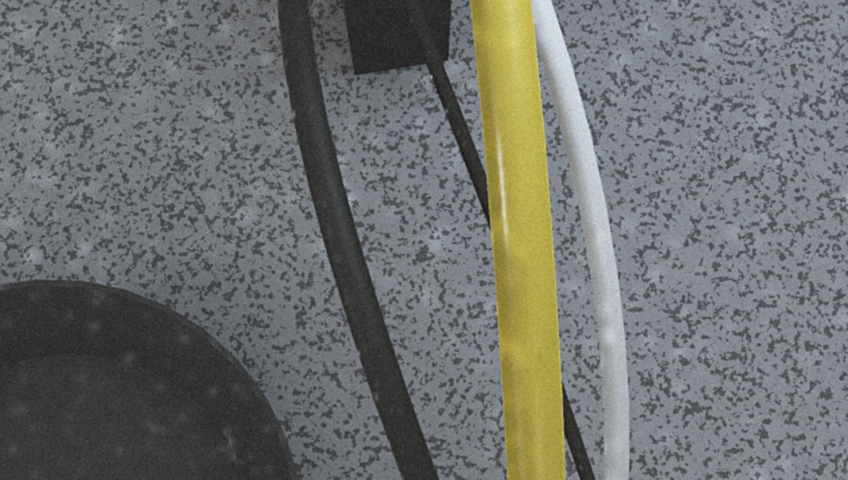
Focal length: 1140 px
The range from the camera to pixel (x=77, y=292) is 0.523 m.
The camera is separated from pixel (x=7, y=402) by 0.547 m.
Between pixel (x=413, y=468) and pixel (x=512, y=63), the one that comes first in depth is pixel (x=512, y=63).
